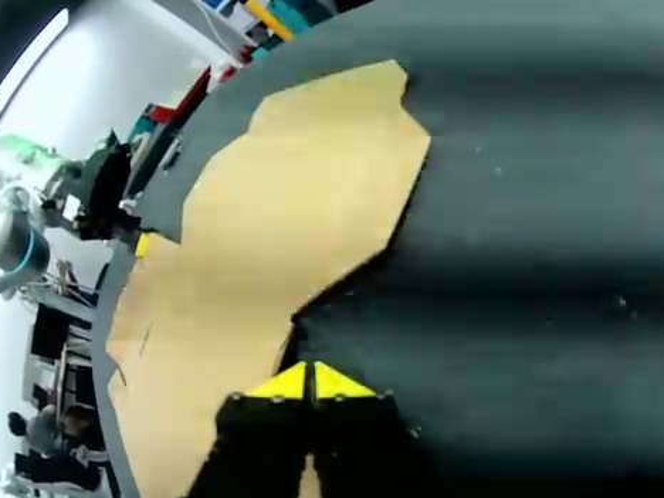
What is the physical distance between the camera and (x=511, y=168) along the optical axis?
0.344 feet

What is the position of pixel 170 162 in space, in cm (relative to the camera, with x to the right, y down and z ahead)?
(-32.1, -17.6, 51.7)

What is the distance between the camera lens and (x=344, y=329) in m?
0.12

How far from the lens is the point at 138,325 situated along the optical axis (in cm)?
27.4

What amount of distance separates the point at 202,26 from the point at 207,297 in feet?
11.93

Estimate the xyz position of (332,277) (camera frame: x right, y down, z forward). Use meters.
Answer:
(0.000, 0.013, 0.137)

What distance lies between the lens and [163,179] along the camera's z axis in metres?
0.51

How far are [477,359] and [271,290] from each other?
112mm

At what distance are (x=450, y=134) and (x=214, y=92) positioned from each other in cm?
67.3

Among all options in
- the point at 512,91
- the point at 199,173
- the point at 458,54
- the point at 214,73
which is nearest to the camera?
the point at 512,91

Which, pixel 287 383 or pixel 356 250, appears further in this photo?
pixel 356 250

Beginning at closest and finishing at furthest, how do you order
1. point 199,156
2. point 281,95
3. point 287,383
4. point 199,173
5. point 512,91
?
1. point 287,383
2. point 512,91
3. point 281,95
4. point 199,173
5. point 199,156

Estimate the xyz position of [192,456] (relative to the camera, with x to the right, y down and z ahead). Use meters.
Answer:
(-0.087, 0.135, 0.142)

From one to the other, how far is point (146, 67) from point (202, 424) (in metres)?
3.55

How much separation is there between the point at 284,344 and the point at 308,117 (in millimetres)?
170

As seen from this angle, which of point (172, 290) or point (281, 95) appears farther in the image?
point (281, 95)

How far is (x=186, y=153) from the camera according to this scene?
18.60 inches

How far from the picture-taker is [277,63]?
0.38m

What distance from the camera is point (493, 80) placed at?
0.13 metres

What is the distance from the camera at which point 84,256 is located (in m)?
2.23

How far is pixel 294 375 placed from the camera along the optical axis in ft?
0.32

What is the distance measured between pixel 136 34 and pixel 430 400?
381.7 cm

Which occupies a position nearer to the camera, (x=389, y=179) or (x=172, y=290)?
(x=389, y=179)
